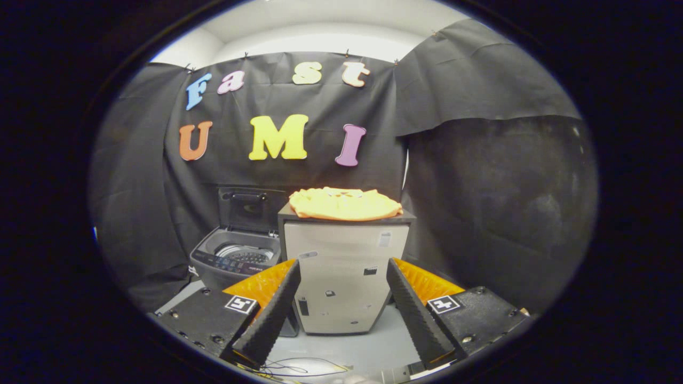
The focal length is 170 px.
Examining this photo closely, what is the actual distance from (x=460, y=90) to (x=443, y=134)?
0.28m

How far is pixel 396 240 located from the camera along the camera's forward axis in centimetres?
45.1

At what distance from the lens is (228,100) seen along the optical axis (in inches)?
30.50

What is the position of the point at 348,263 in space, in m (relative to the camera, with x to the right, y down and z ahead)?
(0.006, 0.225, 0.451)

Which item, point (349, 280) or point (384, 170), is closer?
point (349, 280)

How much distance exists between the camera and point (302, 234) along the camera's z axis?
41.2 centimetres

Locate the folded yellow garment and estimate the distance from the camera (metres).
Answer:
(344, 204), 0.485 metres

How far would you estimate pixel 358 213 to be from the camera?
434 mm

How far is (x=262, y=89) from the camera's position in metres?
0.81

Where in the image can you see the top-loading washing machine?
(237,258)

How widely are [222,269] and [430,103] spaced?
45.62 inches

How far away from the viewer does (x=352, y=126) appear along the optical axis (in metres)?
0.98

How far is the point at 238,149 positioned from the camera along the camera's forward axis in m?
0.89

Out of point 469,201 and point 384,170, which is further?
point 384,170

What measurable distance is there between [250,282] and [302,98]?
1.11m

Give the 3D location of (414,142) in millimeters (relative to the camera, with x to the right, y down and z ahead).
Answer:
(402, -351, 920)

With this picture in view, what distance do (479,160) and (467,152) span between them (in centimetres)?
7.6

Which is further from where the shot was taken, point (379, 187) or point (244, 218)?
point (379, 187)

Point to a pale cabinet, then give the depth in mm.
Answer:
(344, 277), 464 mm

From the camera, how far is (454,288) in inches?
3.11
